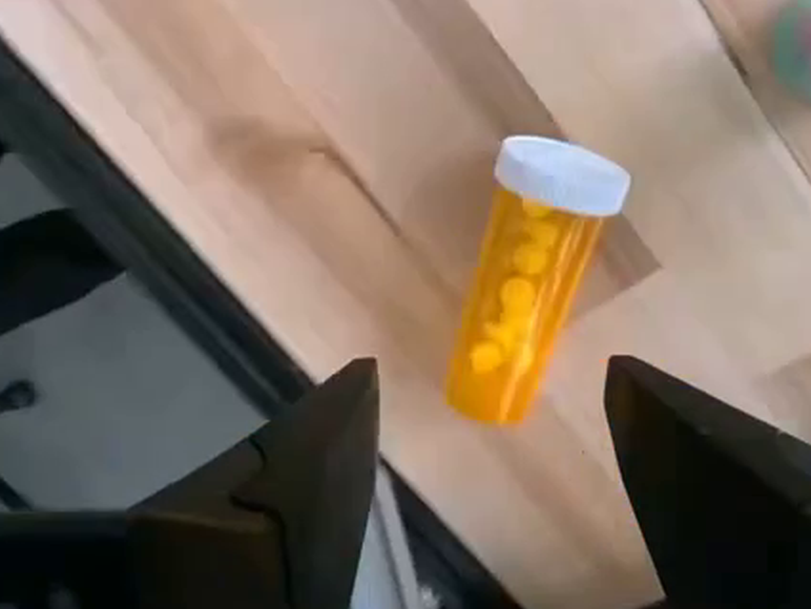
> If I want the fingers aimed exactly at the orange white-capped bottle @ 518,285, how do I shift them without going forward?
Right: 0.5 centimeters, then up: 0.8 centimeters.
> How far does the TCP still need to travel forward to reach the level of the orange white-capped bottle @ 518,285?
2.3 centimeters.
